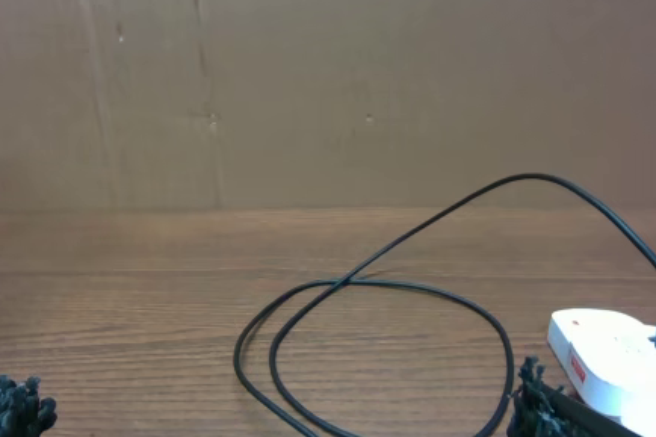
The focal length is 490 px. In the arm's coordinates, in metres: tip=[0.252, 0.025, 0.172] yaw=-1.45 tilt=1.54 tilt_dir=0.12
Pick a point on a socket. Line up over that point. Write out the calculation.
Socket: at (638, 365)
Going straight down, the gripper lands: below the image
Error right in the image: about 0.192 m
Error up in the image: about 0.140 m
Image right, in the arm's axes = (cos(yaw), sin(yaw)) = (cos(-1.45), sin(-1.45)) = (0.121, -0.993)
Image up, in the arm's axes = (-sin(yaw), cos(yaw)) = (0.993, 0.121)
Move = error right * image right + error up * image up = 0.192 * (0.121, -0.993) + 0.140 * (0.993, 0.121) = (0.162, -0.174) m
New position = tip + move = (0.252, 0.025) + (0.162, -0.174) = (0.414, -0.149) m
Distance to move = sqrt(0.162^2 + (-0.174)^2) = 0.238 m
Lined up to begin with (within 0.02 m)? 0.238 >= 0.02, so no
